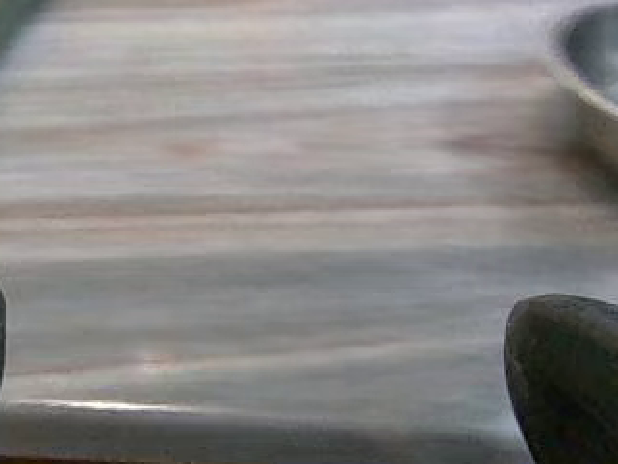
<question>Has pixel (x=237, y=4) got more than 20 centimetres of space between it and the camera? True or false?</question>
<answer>True</answer>
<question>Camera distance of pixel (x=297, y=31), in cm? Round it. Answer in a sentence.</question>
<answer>Seen from the camera, pixel (x=297, y=31) lies at a depth of 35 centimetres.</answer>
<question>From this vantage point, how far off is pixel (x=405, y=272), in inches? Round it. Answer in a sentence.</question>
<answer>Looking through the camera, pixel (x=405, y=272) is about 8 inches away.</answer>
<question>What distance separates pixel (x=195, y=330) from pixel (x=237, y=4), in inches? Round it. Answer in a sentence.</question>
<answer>Pixel (x=195, y=330) and pixel (x=237, y=4) sit about 9 inches from each other.</answer>
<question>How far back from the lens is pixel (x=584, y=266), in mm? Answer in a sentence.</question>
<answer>The distance from the camera to pixel (x=584, y=266) is 207 millimetres.</answer>
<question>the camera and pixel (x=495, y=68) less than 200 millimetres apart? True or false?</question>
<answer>False</answer>
